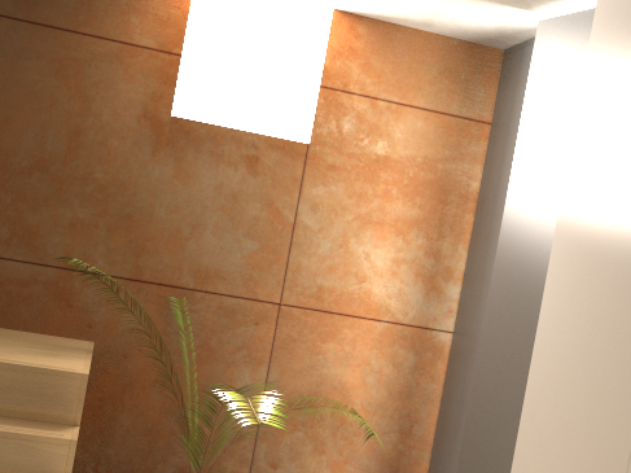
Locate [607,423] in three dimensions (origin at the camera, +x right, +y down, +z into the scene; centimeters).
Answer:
(77, 50, 298)

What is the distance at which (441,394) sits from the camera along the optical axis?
522cm

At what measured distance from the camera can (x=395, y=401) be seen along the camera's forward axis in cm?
518

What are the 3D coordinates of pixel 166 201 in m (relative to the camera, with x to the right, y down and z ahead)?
(-0.63, -0.15, 5.00)

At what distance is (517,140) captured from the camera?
440 centimetres

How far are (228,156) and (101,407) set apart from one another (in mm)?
1199

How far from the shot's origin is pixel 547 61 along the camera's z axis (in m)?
4.29

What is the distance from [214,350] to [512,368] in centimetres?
147

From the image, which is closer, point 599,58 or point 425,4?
point 599,58

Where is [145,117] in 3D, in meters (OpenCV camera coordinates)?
(-0.71, -0.50, 4.98)

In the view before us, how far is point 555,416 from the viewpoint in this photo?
3333mm

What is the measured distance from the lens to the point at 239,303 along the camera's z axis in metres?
5.06

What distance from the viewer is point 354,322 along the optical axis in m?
5.14

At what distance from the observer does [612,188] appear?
3.23m

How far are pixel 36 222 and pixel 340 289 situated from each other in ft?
4.28

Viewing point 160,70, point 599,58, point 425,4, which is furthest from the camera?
point 160,70

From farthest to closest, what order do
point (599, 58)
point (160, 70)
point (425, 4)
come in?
1. point (160, 70)
2. point (425, 4)
3. point (599, 58)

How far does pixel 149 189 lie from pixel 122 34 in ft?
2.14

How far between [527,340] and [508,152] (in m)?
1.12

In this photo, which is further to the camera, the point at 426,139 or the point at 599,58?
the point at 426,139

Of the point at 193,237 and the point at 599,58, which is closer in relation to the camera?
the point at 599,58

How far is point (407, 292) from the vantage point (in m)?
5.18

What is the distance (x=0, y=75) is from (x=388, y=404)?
2153mm
